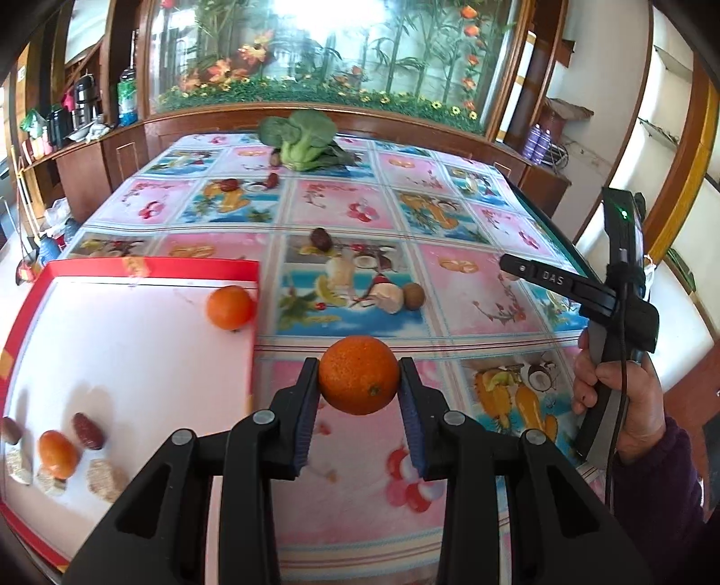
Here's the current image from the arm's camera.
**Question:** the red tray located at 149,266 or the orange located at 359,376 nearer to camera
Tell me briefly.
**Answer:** It's the orange.

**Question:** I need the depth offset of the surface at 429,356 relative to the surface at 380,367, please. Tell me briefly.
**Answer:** My estimate is 0.107 m.

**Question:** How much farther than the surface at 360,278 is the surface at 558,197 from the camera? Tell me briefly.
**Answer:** Close to 1.030 m.

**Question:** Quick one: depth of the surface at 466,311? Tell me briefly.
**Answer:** 0.252 m.

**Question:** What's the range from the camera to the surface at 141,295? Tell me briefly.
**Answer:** Its depth is about 0.189 m.

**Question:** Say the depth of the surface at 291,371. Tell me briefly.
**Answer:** I'd estimate 0.182 m.

